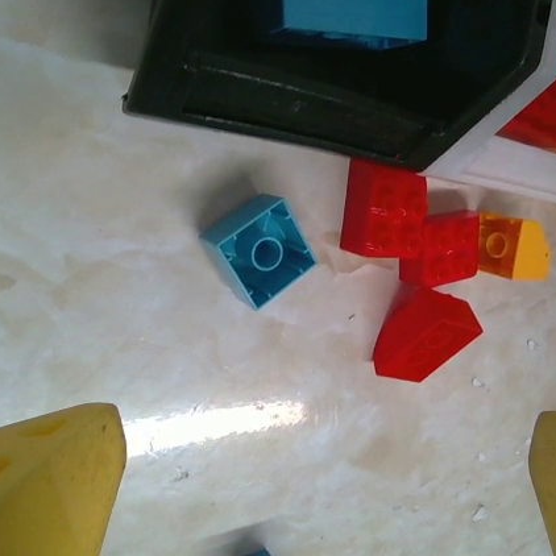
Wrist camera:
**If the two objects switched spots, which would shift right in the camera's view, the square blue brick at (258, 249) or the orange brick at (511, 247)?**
the square blue brick

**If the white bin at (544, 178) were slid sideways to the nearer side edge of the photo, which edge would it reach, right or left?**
right

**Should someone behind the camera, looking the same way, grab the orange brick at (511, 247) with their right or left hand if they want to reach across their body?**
left

